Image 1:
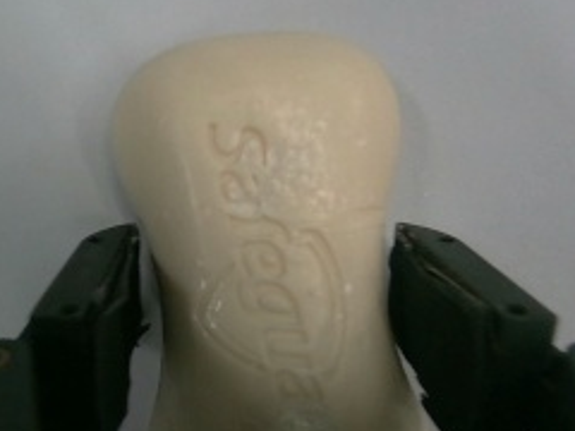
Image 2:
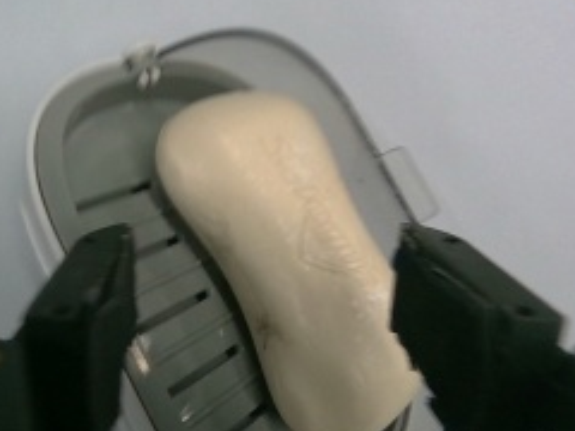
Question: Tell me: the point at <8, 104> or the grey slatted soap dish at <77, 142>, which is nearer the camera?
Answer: The grey slatted soap dish at <77, 142>, it seems.

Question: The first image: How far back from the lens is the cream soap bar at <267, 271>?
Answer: Its depth is about 0.076m.

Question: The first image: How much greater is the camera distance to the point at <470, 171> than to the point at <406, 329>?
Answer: By about 0.035m.

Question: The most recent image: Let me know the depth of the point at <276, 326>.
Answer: Estimated at 0.126m.

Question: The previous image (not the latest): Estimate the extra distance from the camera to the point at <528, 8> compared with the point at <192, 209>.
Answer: The point at <528, 8> sits 0.049m further back.

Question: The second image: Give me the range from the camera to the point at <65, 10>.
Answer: The depth is 0.174m.

